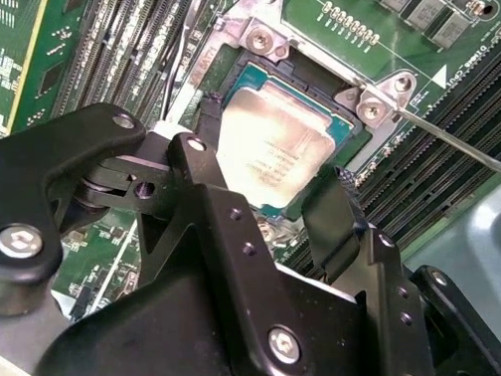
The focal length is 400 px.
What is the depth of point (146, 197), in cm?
10.7
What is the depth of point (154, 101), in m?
0.147
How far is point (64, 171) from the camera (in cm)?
8.0
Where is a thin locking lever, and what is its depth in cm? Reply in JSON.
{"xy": [465, 148], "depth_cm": 10.7}
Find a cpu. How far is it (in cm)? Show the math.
Pixel: (281, 143)
Edges: (222, 113), (316, 171)
Span in the image = √((316 - 222)² + (171 - 113)²) = 110 px
Physical span ≈ 4.2 cm
Depth = focal length · physical span / span in the image = 400 · 4.2 / 110 = 15.3 cm
